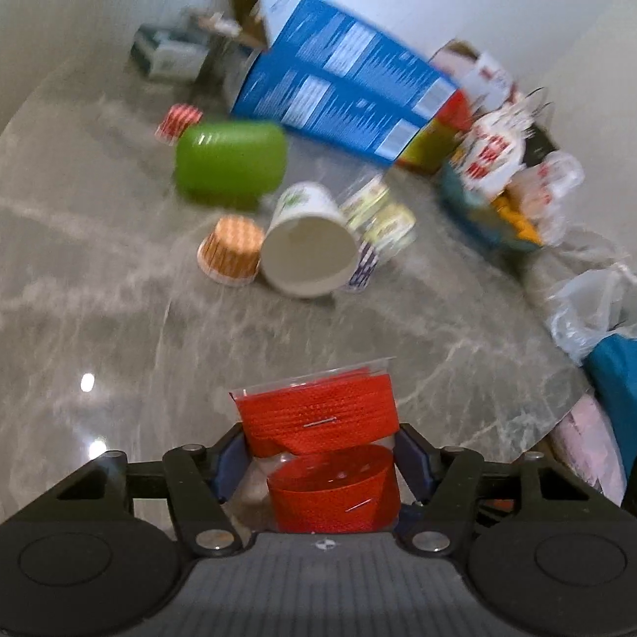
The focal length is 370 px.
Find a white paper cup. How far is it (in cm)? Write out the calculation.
Position in the image: (309, 257)
Edge pixels: (260, 267), (345, 220)
Span in the image = √((345 - 260)² + (267 - 220)²) = 97 px
Real span ≈ 6.6 cm
Depth = focal length × real span / span in the image = 370 × 6.6 / 97 = 25.2 cm
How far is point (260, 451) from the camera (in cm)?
12.8
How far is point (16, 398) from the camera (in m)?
0.132
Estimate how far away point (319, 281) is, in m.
0.262
